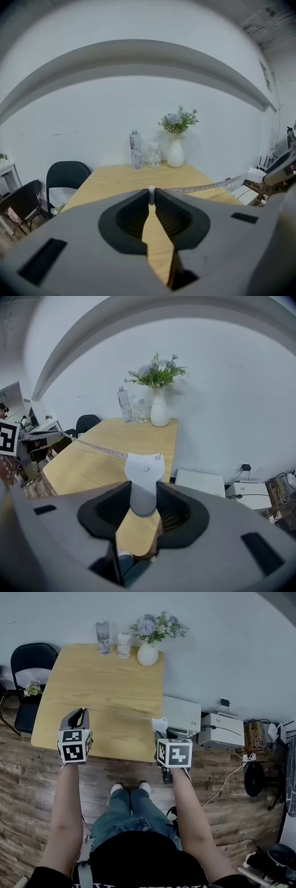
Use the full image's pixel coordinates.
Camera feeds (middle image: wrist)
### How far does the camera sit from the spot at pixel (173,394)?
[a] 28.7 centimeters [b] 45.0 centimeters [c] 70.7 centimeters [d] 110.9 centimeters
b

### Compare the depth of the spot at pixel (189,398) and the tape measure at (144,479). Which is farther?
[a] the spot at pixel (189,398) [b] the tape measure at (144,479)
a

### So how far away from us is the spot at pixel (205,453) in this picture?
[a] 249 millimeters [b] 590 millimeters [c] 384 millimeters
b

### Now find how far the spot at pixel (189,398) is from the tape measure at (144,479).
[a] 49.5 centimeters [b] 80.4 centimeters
a

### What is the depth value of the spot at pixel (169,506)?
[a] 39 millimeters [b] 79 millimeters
b

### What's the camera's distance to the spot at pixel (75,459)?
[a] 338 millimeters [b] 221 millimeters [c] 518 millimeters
a

